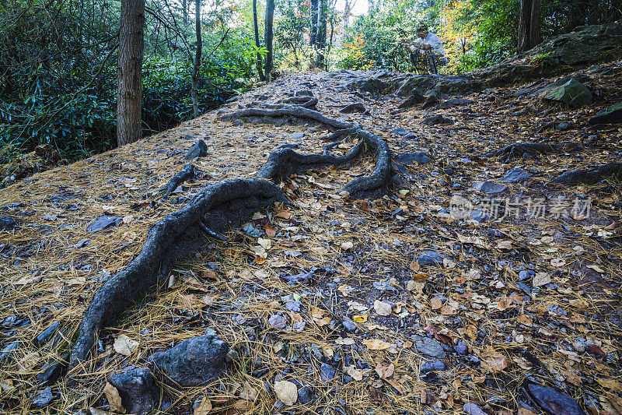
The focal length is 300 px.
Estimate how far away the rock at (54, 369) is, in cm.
139.1
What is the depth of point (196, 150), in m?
3.795
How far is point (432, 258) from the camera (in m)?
2.398
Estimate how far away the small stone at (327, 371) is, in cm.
154.5
